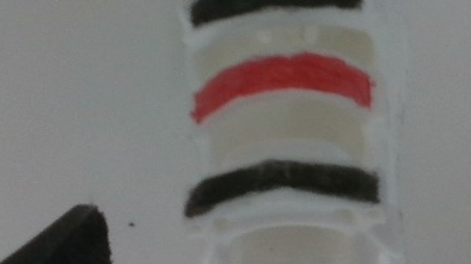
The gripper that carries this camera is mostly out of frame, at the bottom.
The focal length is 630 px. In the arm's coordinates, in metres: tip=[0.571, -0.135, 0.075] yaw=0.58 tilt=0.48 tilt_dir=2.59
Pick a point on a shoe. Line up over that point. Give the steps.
Shoe: pixel (284, 106)
Spot straight below the gripper: (314, 235)
Gap right in the image ≈ -0.009 m
Gap up in the image ≈ 0.031 m
Image right, in the arm's axes = (cos(yaw), sin(yaw)) = (cos(0.58), sin(0.58)) = (0.836, 0.548)
Image up, in the arm's axes = (-sin(yaw), cos(yaw)) = (-0.548, 0.836)
Move = gap right × image right + gap up × image up = -0.009 × (0.836, 0.548) + 0.031 × (-0.548, 0.836) = (-0.025, 0.021) m
Goal = tip + move = (0.571, -0.135) + (-0.025, 0.021) = (0.546, -0.114) m
Length of the move = √((-0.025)² + 0.021²) = 0.033 m
Lined up to begin with (within 0.02 m)? 0.033 ≥ 0.02, so no
